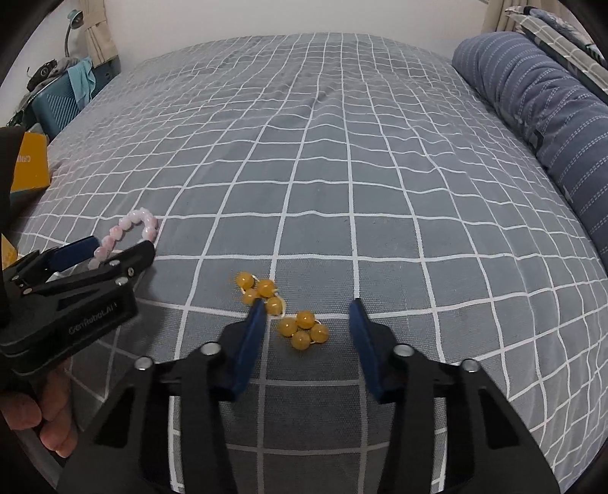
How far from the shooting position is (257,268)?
0.456 ft

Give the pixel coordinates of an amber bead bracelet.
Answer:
(283, 310)

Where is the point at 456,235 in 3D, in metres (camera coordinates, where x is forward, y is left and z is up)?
(0.160, -0.115, 0.010)

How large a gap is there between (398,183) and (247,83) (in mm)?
392

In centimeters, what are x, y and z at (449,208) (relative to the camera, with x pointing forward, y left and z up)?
(17.8, -12.2, 3.4)

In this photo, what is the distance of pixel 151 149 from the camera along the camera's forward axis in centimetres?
23.8

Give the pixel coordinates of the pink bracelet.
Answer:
(129, 232)

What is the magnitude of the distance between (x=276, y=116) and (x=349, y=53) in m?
0.472

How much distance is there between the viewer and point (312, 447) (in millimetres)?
82

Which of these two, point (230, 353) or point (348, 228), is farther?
point (348, 228)

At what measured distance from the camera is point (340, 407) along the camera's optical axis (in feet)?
0.311

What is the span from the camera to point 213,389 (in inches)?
2.31

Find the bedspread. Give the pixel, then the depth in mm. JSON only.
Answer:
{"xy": [342, 171], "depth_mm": 200}

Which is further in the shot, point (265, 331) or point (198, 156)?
point (198, 156)

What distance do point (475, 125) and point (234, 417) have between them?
0.539 metres

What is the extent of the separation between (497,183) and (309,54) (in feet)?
1.962

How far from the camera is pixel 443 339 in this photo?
114 millimetres

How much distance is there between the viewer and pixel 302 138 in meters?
0.239

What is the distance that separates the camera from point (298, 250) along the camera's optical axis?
0.148 metres

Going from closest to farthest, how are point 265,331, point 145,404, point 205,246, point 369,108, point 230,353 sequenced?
point 145,404 → point 230,353 → point 265,331 → point 205,246 → point 369,108
